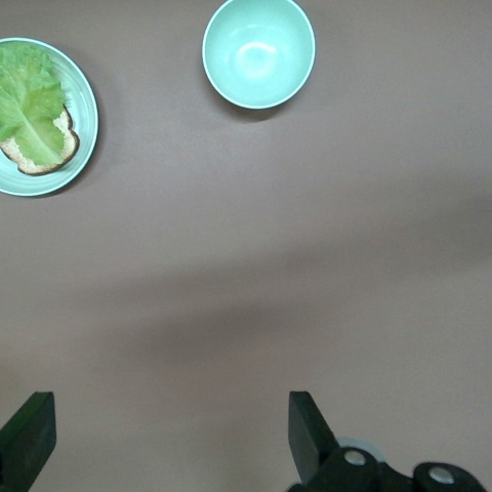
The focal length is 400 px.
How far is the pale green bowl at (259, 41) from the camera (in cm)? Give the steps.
Physical size ≈ 13.5 cm
Edges: (202, 54), (314, 54)
Size in the image = 314 - 202 = 112 px
Depth = focal length · physical size / size in the image = 400 · 13.5 / 112 = 48.2 cm
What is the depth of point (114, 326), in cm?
58.3
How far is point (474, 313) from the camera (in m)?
0.58
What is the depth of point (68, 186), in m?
0.55
